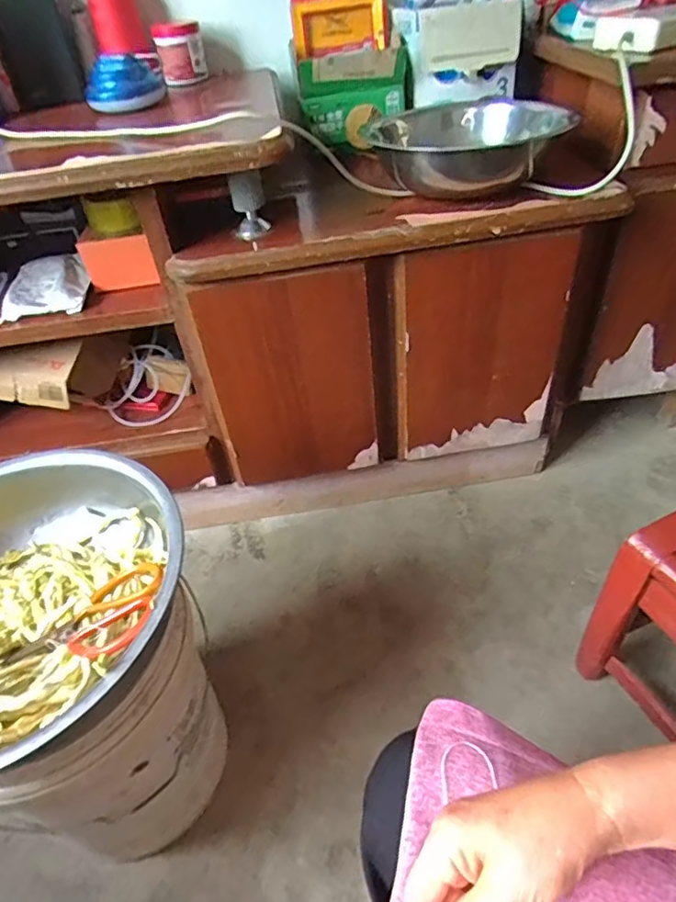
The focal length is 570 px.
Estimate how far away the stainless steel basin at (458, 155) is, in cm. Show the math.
Edges: (365, 140), (579, 116)
Real span ≈ 29.5 cm
Apparent span = sqrt((579 - 365)^2 + (140 - 116)^2) = 215 px
Distance from the camera = focal length * real span / apparent span = 570 * 29.5 / 215 = 78.2 cm
